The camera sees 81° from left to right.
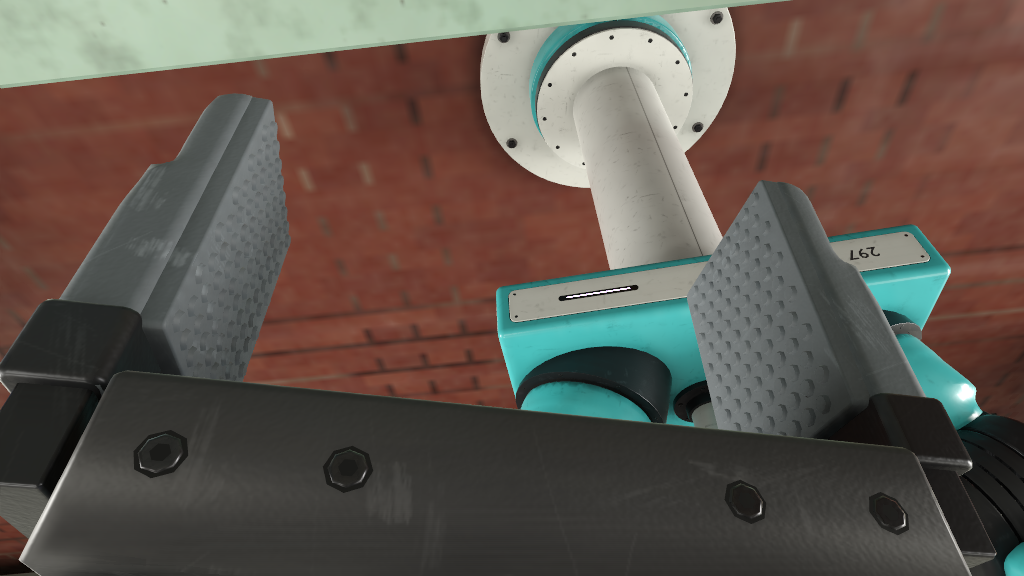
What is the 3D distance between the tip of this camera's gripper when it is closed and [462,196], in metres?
1.429

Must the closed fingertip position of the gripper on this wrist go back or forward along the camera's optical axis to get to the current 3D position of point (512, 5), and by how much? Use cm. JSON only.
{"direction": "forward", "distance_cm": 25.5}

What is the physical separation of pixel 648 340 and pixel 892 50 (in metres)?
1.097

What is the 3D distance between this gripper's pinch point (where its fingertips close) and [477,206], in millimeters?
1448

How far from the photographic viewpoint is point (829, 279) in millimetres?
105

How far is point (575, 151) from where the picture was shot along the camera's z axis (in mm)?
1296

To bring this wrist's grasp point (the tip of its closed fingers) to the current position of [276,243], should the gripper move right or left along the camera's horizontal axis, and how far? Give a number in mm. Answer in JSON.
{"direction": "left", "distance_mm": 48}

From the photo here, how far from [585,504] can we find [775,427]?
59 millimetres

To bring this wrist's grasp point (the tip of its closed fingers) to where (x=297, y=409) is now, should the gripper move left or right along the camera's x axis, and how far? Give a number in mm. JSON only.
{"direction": "left", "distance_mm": 23}

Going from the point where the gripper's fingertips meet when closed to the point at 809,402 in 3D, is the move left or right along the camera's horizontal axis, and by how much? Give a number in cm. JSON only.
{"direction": "right", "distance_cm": 4.9}

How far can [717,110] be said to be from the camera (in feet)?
4.427

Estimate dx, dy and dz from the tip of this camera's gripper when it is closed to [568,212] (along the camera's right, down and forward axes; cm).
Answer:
(14.9, -18.2, 146.2)

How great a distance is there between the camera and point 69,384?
6.8cm

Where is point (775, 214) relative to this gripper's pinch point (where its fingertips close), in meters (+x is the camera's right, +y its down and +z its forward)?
(0.050, 0.002, -0.014)

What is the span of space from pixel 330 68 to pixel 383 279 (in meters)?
0.630

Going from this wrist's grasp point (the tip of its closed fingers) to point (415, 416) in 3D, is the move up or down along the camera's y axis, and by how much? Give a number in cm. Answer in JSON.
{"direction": "down", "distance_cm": 3.0}

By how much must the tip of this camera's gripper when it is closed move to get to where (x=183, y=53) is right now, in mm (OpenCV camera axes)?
(-215, -137, 266)

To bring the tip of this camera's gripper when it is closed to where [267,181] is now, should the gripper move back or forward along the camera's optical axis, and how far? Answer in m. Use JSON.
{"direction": "back", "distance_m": 0.017}

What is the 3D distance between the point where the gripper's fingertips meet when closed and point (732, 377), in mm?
57

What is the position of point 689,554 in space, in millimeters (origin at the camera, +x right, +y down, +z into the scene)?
(18, 27, 62)
